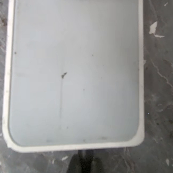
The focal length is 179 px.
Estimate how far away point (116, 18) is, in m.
0.096
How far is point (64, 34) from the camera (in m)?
0.089
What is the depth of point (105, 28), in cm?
9.4
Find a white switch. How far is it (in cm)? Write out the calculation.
Location: (75, 69)
Edge pixels: (6, 40), (143, 40)
Size in the image = 143 - 6 = 137 px
Real size ≈ 6.9 cm
Depth = focal length · real size / size in the image = 179 · 6.9 / 137 = 9.0 cm
